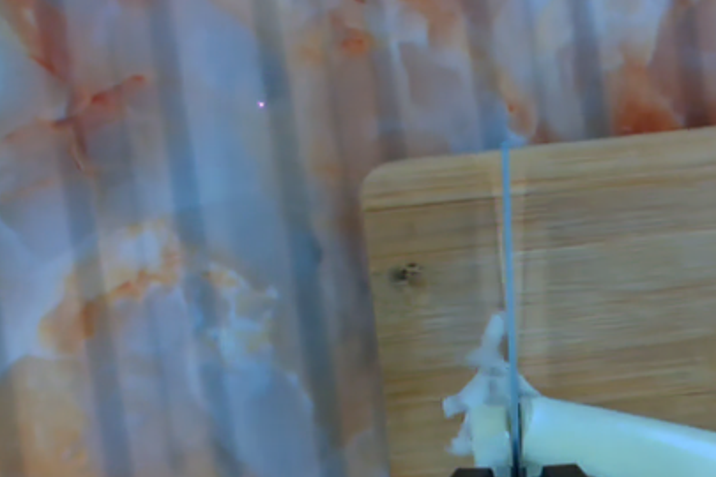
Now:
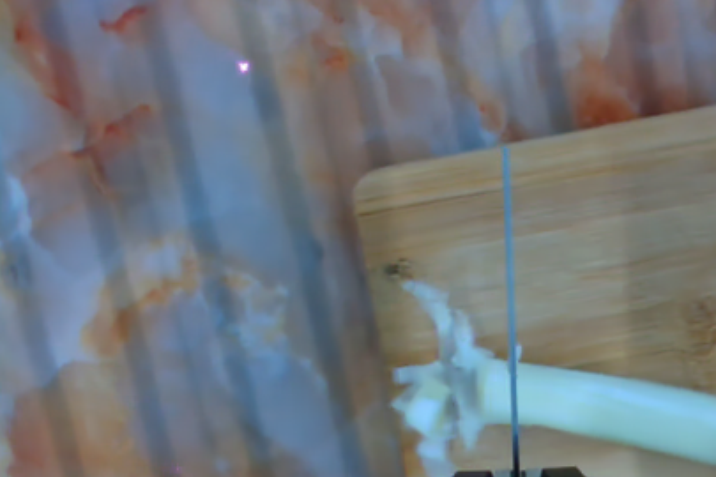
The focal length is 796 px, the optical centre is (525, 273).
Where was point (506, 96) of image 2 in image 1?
[540, 96]
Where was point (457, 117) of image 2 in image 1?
[483, 115]
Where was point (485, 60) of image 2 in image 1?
[519, 56]
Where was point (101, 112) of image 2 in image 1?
[89, 79]
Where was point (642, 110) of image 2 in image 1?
[687, 122]
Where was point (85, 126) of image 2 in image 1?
[70, 93]
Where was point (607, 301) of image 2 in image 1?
[639, 329]
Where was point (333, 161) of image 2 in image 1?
[342, 153]
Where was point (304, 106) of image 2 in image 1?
[316, 91]
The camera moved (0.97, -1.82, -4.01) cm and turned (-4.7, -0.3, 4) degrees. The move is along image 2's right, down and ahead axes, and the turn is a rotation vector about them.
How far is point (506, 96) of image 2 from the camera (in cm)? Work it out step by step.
In image 1: (540, 96)
Lens distortion: small
Corrected for the turn = (540, 96) rotated by (4.7, 0.3, -4) degrees = (530, 25)
Shift in y = 25 - 96 = -71 px
Pixels from centre = 25 - 273 = -248 px
Depth = (focal length × move down - pixels from centre × move ahead) / shift = (796 × (-1.82) - (-248) × (-4.01)) / (-71) = (-1448.72 - 994.48) / (-71) = -2443.2 / (-71) = 34.4 cm
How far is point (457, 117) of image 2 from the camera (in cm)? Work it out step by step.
In image 1: (483, 115)
Lens distortion: small
Corrected for the turn = (483, 115) rotated by (4.7, 0.3, -4) degrees = (473, 49)
Shift in y = 49 - 117 = -68 px
Pixels from centre = 49 - 273 = -224 px
Depth = (focal length × move down - pixels from centre × move ahead) / shift = (796 × (-1.82) - (-224) × (-4.01)) / (-68) = (-1448.72 - 898.24) / (-68) = -2346.96 / (-68) = 34.5 cm
